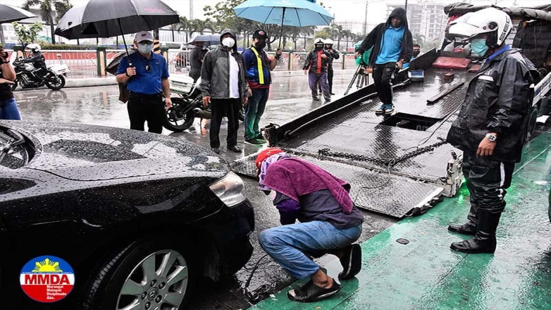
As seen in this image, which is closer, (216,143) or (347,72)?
(216,143)

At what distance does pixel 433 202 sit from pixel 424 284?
1.53 m

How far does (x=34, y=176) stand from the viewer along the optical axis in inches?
84.7

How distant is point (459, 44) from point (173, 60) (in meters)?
11.9

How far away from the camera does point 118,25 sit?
5457mm

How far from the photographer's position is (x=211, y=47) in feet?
31.2

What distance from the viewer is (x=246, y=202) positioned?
9.87 feet

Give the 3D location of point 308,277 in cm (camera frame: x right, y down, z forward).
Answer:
(22, 80, 298)

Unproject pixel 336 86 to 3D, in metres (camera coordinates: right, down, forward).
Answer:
(2.40, -2.71, 18.09)

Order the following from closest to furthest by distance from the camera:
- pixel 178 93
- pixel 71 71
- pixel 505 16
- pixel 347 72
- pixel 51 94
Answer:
pixel 505 16
pixel 178 93
pixel 51 94
pixel 71 71
pixel 347 72

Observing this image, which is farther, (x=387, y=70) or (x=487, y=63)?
(x=387, y=70)

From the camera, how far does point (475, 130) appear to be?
137 inches

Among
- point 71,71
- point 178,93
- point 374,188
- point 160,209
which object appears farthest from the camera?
point 71,71

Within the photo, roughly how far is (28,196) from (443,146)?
5.10m

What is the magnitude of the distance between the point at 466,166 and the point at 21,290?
3.15m

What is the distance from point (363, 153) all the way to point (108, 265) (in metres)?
4.11

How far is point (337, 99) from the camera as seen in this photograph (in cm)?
734

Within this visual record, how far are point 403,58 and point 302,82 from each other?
40.5ft

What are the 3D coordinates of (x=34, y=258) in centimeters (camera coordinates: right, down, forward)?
(-110, 47, 209)

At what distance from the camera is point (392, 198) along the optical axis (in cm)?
468

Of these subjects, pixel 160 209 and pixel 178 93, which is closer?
pixel 160 209

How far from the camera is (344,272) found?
3213 millimetres

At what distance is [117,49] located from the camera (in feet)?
53.5
